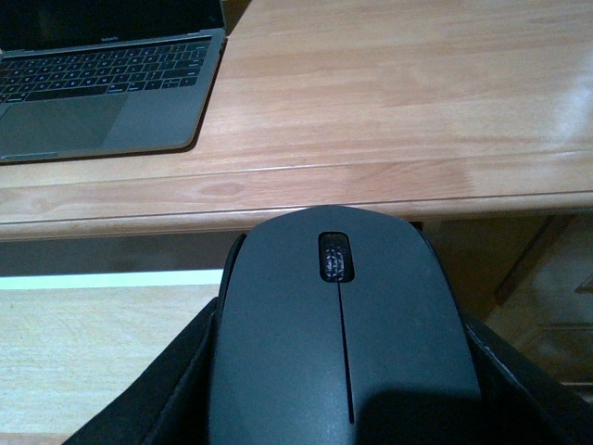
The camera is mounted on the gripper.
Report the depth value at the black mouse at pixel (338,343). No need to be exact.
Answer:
Approximately 7 cm
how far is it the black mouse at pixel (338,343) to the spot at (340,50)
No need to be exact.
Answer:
Approximately 39 cm
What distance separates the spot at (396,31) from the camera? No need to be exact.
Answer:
Approximately 41 cm
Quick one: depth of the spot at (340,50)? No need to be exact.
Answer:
Approximately 40 cm
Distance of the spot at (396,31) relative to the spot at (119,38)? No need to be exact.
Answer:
Approximately 34 cm
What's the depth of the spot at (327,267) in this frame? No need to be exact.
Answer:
Approximately 9 cm
